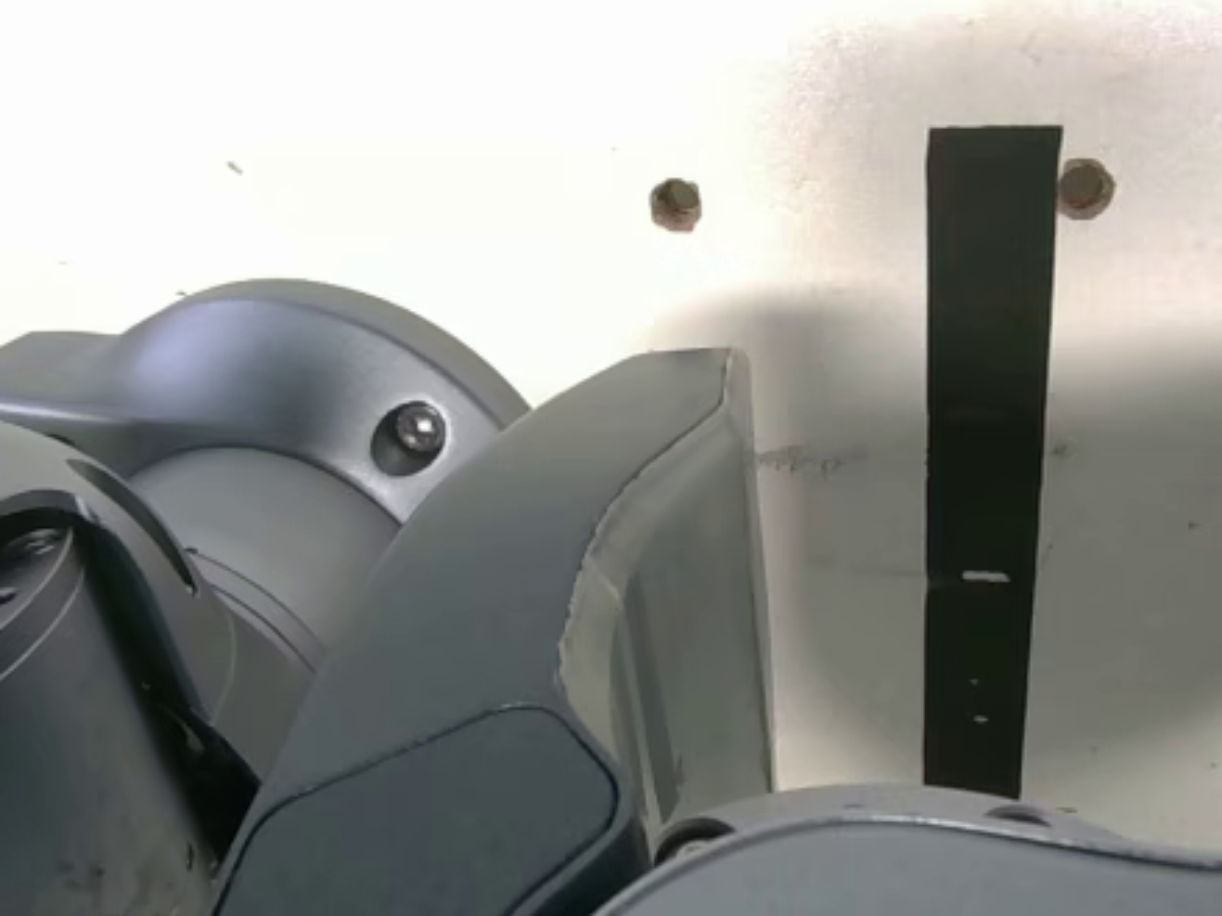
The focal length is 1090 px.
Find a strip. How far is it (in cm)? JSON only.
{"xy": [995, 179], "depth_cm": 16.9}
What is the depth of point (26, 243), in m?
0.200
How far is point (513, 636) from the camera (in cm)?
8.1
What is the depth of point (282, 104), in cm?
18.1
